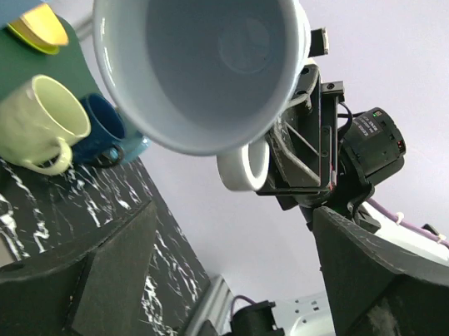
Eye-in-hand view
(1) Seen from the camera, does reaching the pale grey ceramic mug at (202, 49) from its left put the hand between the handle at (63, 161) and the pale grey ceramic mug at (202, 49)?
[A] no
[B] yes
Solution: [B]
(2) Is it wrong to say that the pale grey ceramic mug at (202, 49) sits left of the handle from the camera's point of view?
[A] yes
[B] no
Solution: [A]
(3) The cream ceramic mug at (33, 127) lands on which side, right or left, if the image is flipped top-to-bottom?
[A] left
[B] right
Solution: [A]
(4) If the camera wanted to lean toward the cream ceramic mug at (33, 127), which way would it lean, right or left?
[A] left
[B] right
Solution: [A]
